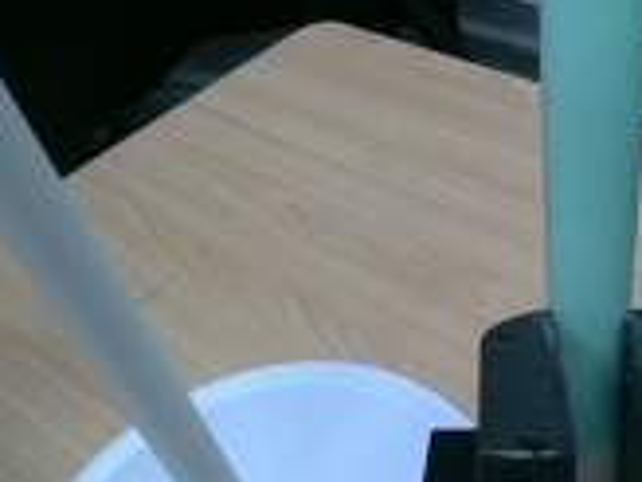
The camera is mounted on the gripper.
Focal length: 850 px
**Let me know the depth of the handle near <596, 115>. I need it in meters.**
Roughly 0.084 meters from the viewpoint.

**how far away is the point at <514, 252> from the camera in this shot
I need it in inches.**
Around 18.0 inches.

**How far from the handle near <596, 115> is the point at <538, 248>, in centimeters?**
I'd say 38.1 centimeters.

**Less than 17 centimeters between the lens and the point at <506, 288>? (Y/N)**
N

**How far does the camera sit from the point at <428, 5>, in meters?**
Estimated at 1.625 meters.

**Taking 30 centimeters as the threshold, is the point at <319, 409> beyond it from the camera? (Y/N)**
Y

